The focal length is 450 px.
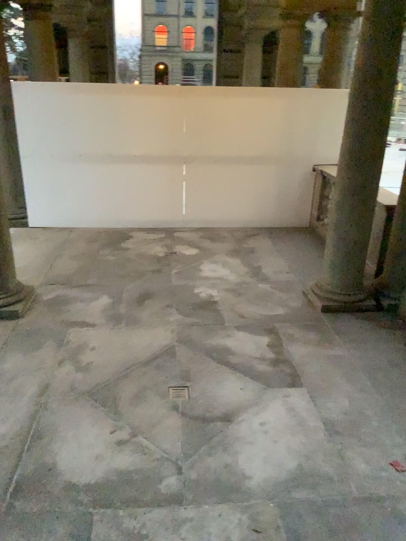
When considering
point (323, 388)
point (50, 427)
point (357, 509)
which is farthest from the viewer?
point (323, 388)

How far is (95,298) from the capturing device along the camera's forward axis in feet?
15.8

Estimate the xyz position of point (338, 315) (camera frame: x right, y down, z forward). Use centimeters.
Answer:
(138, 51, 456)

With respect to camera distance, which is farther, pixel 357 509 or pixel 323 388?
pixel 323 388

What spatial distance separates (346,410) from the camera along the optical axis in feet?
10.6

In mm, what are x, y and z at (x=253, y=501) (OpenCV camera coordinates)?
(289, 1325, 2514)

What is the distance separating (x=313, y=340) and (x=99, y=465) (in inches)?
86.9

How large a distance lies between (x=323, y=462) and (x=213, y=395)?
3.04 feet

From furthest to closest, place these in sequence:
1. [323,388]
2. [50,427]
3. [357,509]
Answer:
[323,388], [50,427], [357,509]

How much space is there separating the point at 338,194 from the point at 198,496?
303cm

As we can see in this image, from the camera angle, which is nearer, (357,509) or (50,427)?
(357,509)

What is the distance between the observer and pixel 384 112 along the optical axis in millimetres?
3955

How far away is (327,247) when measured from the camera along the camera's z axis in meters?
4.60

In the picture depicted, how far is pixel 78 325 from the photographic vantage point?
4273mm

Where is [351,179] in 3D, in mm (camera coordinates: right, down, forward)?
(1414, -807, 4262)

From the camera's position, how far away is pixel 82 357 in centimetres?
378

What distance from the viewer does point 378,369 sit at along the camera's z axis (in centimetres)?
368

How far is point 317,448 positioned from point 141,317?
219 cm

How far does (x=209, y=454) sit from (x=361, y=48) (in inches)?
138

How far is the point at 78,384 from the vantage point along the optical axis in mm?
3428

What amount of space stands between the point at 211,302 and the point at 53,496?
8.66 ft

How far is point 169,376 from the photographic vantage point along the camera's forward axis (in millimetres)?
3572
